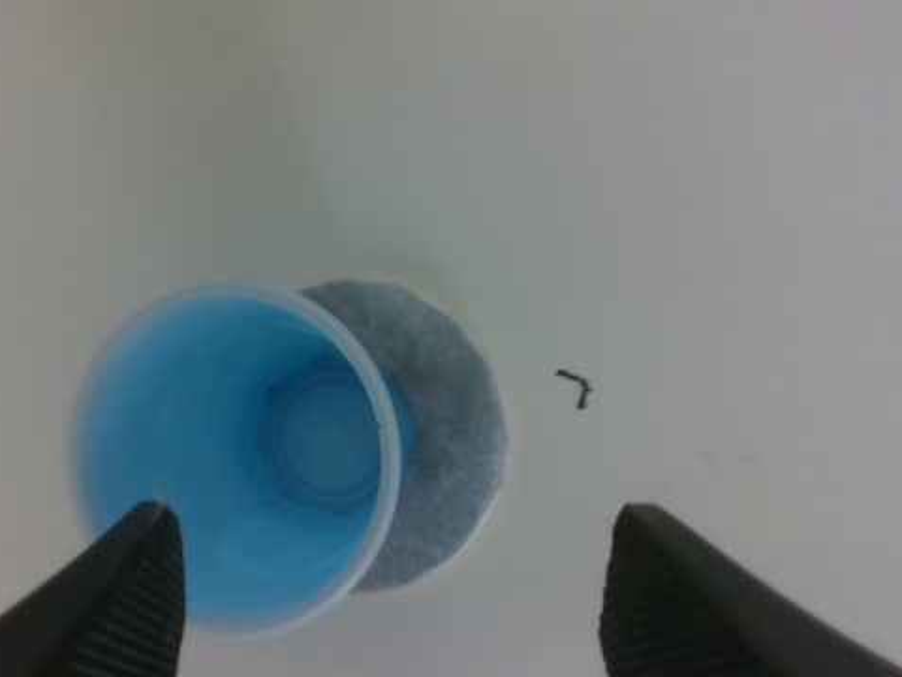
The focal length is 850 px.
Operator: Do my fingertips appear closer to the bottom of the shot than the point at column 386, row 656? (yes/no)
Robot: no
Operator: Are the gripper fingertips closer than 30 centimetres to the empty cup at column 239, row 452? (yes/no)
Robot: yes
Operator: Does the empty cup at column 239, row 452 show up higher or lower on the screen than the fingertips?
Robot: higher
